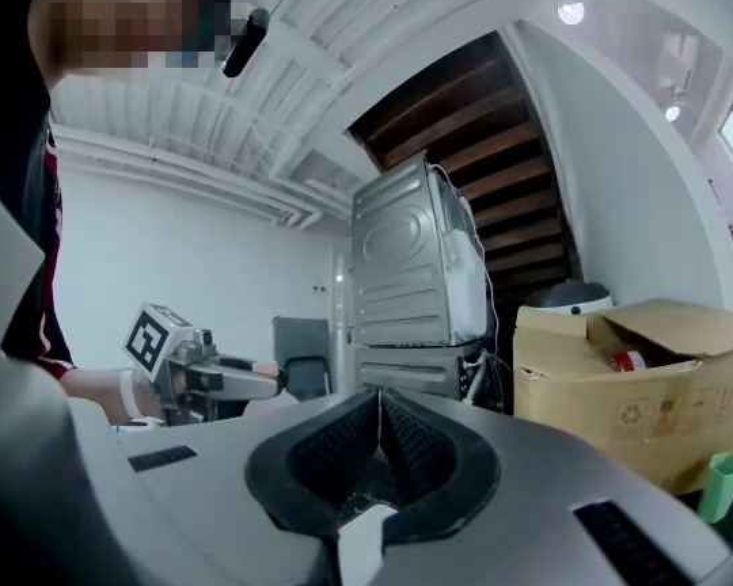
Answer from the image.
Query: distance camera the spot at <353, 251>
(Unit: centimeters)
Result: 102.8
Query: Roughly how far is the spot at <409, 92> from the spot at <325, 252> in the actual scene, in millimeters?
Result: 1943
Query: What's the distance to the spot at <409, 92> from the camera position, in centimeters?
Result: 107.5
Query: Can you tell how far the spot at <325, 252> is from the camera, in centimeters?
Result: 258.6
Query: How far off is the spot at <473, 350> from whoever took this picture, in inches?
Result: 26.1
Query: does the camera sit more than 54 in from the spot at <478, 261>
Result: No.
